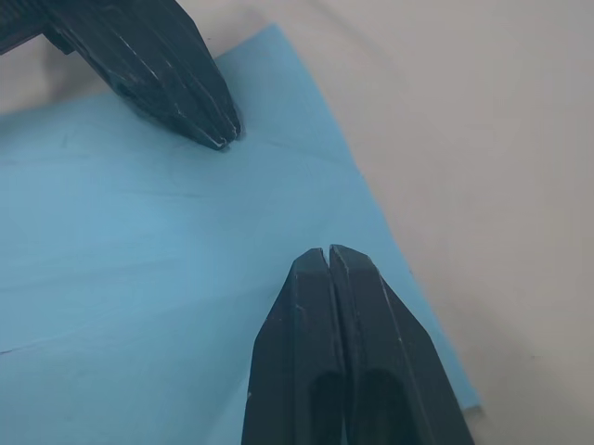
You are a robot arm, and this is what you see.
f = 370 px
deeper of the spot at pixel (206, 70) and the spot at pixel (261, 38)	The spot at pixel (261, 38)
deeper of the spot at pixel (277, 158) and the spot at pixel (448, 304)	The spot at pixel (277, 158)
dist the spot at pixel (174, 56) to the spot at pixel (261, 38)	4.7 cm
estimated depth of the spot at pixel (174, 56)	11.3 cm
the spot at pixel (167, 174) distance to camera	12.0 cm
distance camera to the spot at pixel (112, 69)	10.6 cm
